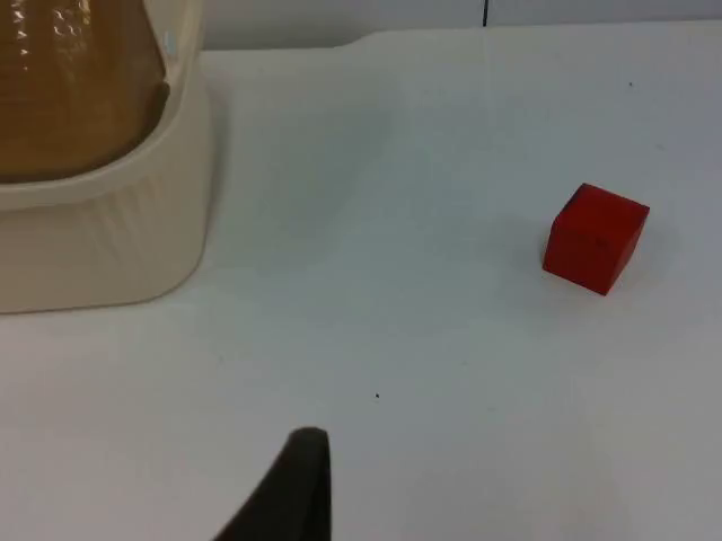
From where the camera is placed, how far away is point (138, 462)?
1.404 ft

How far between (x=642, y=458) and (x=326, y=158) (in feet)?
1.166

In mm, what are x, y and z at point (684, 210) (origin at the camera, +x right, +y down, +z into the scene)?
(255, -63, 546)

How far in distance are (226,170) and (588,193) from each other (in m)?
0.306

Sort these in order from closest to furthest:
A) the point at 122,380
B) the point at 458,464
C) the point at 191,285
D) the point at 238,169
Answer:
the point at 458,464 < the point at 122,380 < the point at 191,285 < the point at 238,169

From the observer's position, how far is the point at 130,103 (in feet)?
1.373

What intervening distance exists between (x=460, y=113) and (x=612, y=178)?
0.153m

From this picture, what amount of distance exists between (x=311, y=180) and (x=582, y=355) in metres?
0.269

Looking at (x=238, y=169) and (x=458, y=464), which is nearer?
(x=458, y=464)

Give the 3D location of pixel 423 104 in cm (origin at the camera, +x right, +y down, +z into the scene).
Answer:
(6.1, -17.8, 65.8)

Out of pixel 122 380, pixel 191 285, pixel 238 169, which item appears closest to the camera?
pixel 122 380

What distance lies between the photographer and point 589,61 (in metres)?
0.688

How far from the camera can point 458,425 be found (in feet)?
1.418

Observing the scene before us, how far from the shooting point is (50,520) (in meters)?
0.407

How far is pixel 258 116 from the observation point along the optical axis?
65.8 cm

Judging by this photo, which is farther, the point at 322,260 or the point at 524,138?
the point at 524,138

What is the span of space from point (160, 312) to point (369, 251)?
16.3cm

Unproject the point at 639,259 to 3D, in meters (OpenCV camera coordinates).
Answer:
(0.207, -0.023, 0.514)

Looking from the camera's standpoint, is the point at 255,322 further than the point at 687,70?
No

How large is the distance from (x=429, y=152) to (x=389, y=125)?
54 millimetres

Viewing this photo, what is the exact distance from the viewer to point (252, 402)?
452 millimetres

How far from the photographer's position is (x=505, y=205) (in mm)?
561

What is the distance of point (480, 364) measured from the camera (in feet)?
1.514
